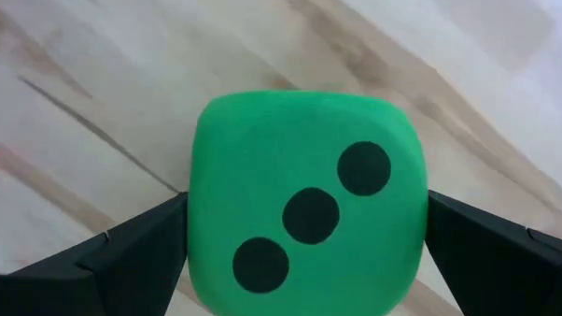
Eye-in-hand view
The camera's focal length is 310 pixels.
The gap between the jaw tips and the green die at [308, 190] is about 2 centimeters.
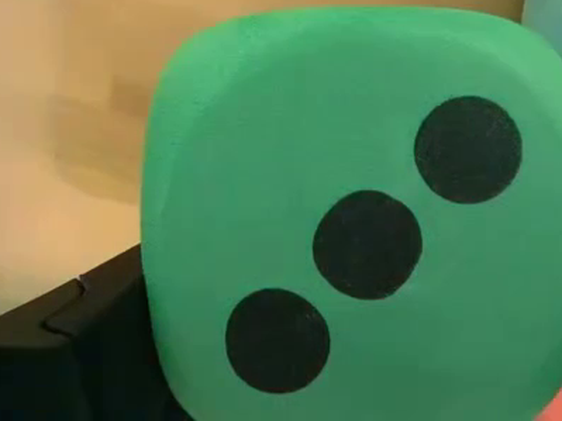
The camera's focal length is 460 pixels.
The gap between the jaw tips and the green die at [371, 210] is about 4 centimeters.
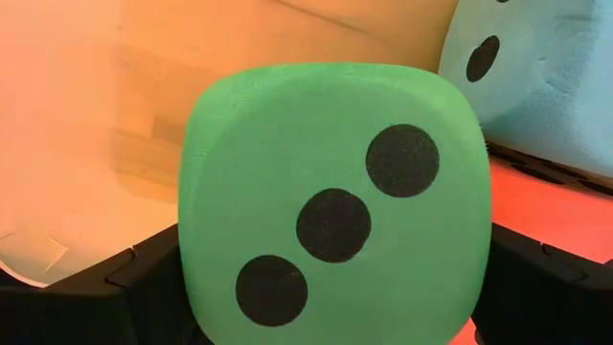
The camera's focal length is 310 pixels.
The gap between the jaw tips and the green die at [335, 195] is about 4 centimeters.
